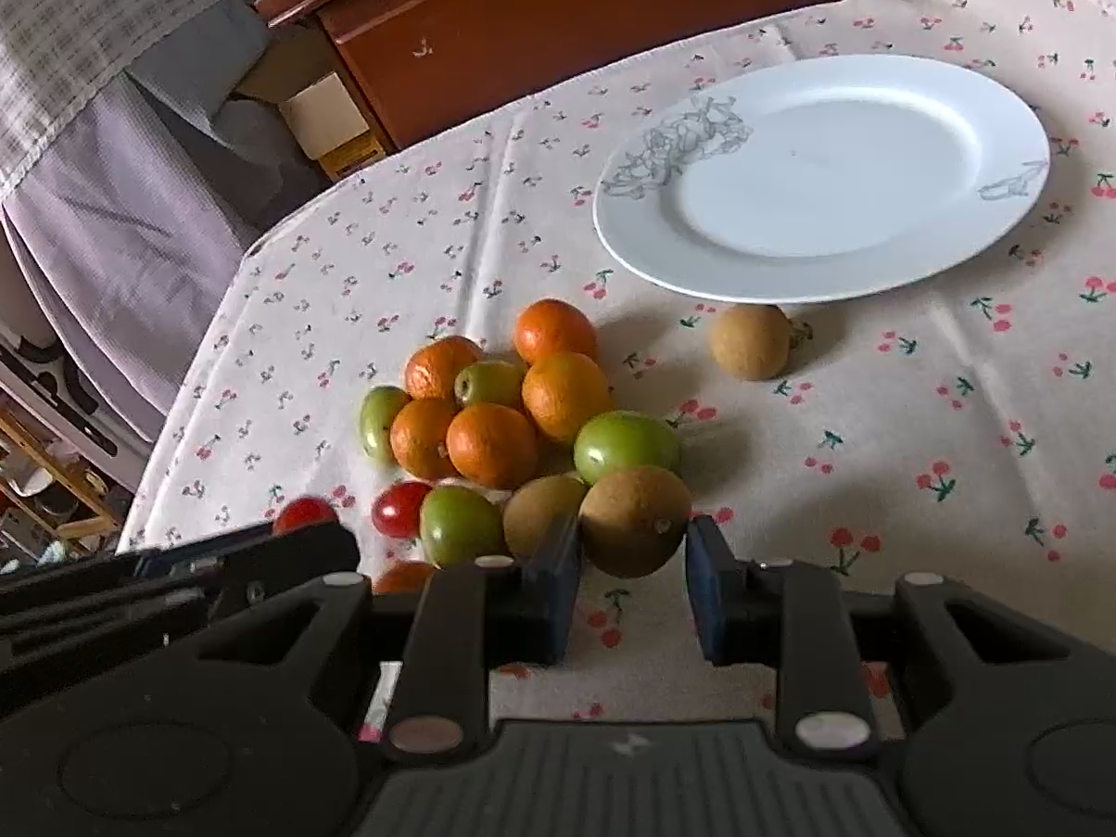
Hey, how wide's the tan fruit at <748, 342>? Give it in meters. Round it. That'd be about 0.03 m.
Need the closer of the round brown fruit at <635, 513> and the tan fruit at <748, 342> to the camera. The round brown fruit is closest.
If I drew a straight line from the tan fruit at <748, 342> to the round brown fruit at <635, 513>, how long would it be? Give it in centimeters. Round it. roughly 10 cm
